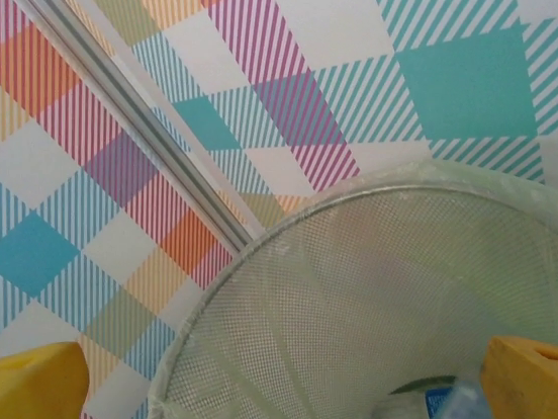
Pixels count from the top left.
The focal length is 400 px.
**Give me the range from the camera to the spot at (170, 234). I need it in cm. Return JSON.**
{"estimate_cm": 68.5}

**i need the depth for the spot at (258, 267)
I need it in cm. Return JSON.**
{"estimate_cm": 31.9}

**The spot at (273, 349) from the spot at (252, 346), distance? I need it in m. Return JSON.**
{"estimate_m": 0.024}

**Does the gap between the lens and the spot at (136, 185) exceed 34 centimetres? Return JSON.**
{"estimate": true}

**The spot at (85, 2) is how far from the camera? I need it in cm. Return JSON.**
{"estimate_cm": 49.2}

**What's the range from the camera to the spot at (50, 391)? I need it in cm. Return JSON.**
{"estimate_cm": 7.9}

